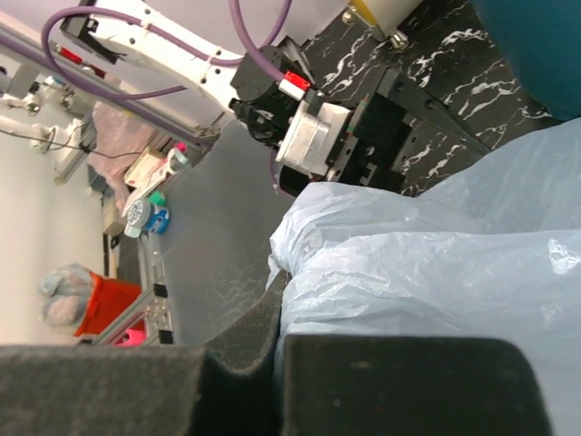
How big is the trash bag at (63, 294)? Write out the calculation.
Actual size: about 31.9 cm
Edge pixels: (53, 327), (74, 264)
Size in the image = sqrt((74 - 53)^2 + (327 - 264)^2) = 66 px
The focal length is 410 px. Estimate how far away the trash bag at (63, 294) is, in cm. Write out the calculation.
Distance = focal length * actual size / size in the image = 410 * 31.9 / 66 = 198.2 cm
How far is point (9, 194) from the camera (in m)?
2.47
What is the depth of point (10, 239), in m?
2.30
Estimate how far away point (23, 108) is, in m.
1.21
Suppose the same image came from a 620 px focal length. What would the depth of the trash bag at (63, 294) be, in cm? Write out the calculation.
Distance = focal length * actual size / size in the image = 620 * 31.9 / 66 = 299.7 cm
